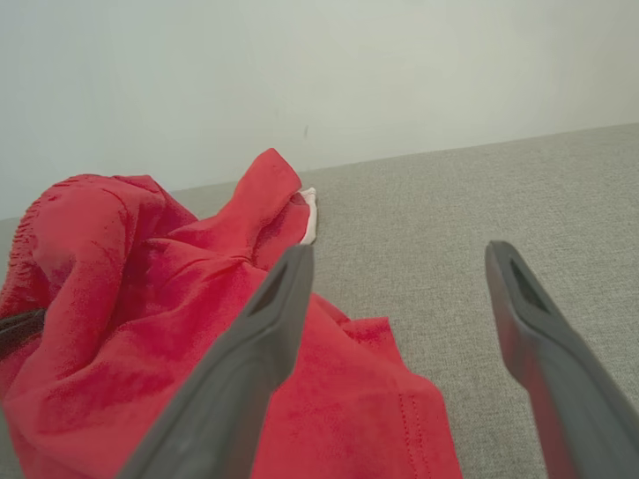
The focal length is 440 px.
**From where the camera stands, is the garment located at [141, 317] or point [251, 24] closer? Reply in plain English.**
Looking at the garment located at [141, 317] and point [251, 24], what sits nearer the lens is the garment located at [141, 317].

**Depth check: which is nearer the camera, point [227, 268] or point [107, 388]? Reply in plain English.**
Point [227, 268] and point [107, 388] differ in depth, and the closer of them is point [107, 388].

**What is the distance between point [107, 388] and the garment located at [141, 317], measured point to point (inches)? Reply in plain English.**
A straight line from point [107, 388] to the garment located at [141, 317] would be 2.1 inches long.

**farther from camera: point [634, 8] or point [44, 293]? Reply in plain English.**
Depth comparison of point [634, 8] and point [44, 293]: the farther is point [634, 8].

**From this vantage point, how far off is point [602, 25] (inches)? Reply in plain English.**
The picture puts point [602, 25] at a depth of 20.2 inches.

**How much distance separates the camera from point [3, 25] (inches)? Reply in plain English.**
Seen from the camera, point [3, 25] lies at a depth of 25.8 inches.

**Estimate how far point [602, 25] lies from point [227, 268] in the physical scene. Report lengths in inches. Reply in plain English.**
Measured point to point, point [227, 268] and point [602, 25] are 22.9 inches apart.

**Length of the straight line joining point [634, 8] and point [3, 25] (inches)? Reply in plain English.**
The distance separating point [634, 8] and point [3, 25] is roughly 33.1 inches.

